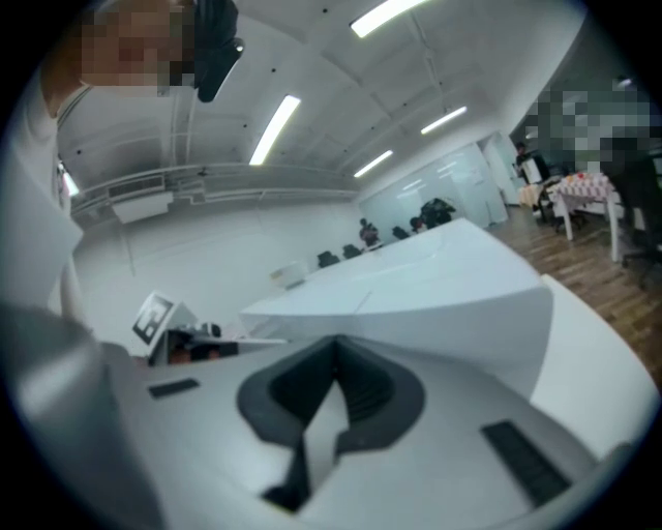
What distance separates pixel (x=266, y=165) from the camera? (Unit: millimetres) 2625mm
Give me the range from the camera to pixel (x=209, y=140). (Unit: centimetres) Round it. 185cm
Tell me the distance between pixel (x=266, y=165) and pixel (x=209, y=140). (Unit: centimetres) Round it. 116cm
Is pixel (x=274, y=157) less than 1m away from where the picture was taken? No
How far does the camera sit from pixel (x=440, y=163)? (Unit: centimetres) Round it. 356cm
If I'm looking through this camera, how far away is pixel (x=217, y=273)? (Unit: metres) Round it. 2.40m
